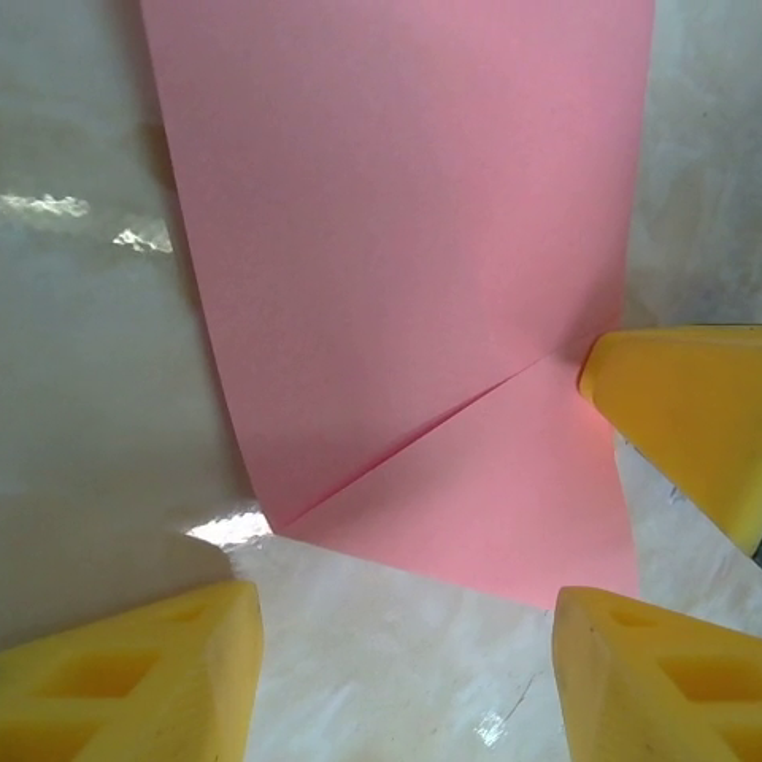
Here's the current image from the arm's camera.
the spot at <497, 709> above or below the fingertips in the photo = below
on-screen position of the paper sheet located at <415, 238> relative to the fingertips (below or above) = above
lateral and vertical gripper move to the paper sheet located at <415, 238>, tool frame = right 0.1 centimetres; up 5.0 centimetres
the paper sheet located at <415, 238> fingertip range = 5.7 centimetres
